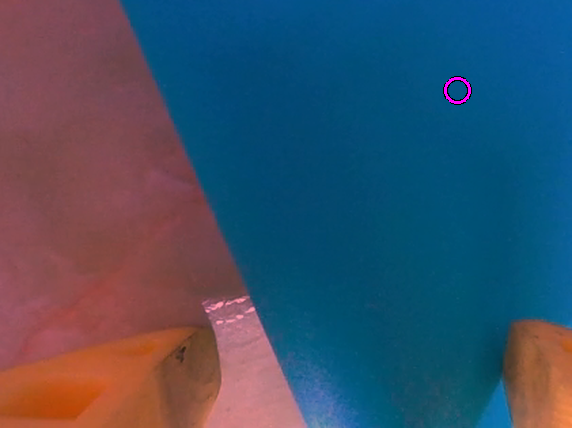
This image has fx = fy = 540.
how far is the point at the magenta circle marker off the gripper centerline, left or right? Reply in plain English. 1.5 centimeters right to line up with the point at the magenta circle marker.
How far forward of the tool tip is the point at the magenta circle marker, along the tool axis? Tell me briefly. Around 0.7 centimeters forward.
